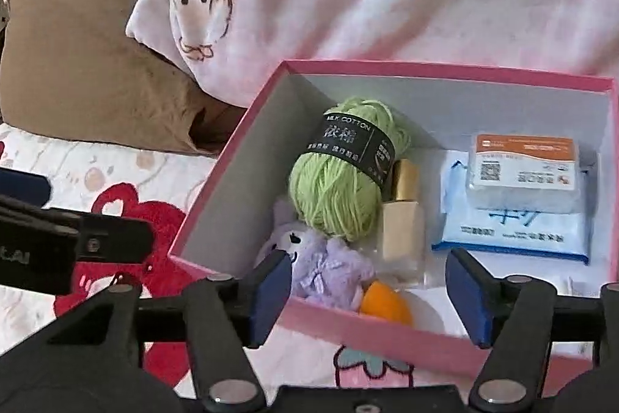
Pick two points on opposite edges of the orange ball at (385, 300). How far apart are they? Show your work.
Actual size ≈ 3.2 cm
Edges: (364, 295), (408, 307)
Size in pixels = √((408 − 364)² + (307 − 295)²) = 46 px
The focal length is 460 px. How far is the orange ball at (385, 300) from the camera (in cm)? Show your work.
Depth = focal length × actual size ÷ size in pixels = 460 × 3.2 ÷ 46 = 32.0 cm
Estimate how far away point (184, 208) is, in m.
0.46
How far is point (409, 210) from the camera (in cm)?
34.2
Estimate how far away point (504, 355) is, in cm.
6.7
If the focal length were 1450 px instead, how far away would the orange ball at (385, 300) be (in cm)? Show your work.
Depth = focal length × actual size ÷ size in pixels = 1450 × 3.2 ÷ 46 = 100.9 cm
